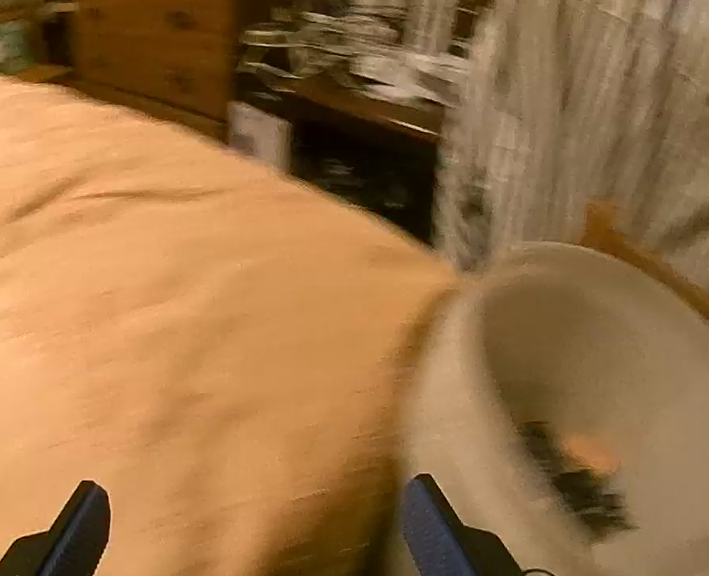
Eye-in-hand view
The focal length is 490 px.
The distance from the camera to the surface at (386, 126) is 873mm.
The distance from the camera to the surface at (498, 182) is 771mm.
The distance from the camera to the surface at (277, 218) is 342mm.
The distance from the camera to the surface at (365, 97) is 947mm.
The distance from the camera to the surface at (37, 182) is 347mm.
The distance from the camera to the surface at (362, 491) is 213mm.
